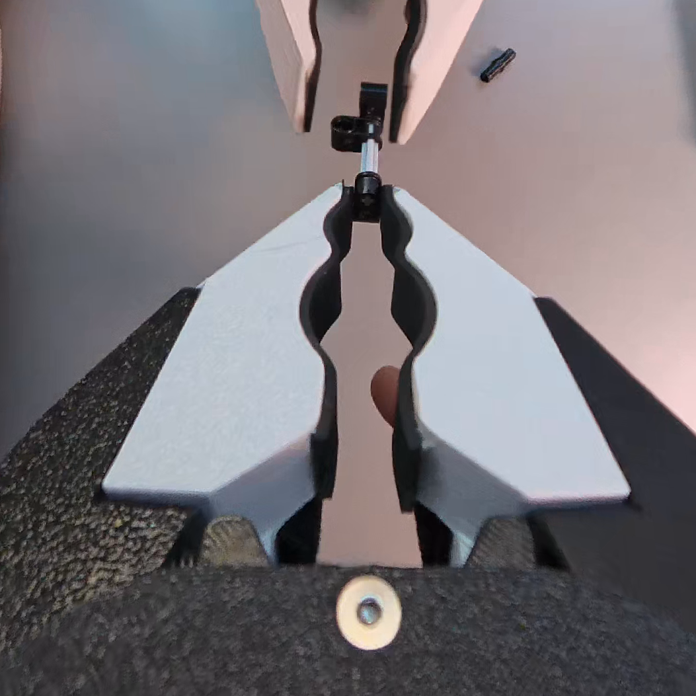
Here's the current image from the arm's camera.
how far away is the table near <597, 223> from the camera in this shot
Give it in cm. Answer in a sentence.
From where the picture was taken, the table near <597, 223> is about 20.4 cm away.
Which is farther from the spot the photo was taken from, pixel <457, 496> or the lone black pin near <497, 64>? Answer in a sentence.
In terms of distance to the camera, between pixel <457, 496> and the lone black pin near <497, 64> the larger belongs to the lone black pin near <497, 64>.
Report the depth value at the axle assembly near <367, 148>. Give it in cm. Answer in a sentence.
Looking through the camera, the axle assembly near <367, 148> is about 14.2 cm away.
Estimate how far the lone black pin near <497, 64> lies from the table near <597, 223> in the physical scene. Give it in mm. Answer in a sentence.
The estimated distance from the lone black pin near <497, 64> to the table near <597, 223> is 76 mm.
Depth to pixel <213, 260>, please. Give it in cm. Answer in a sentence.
The z-distance from the camera to pixel <213, 260> is 20.7 cm.
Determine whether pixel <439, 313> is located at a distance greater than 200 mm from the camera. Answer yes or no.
No.
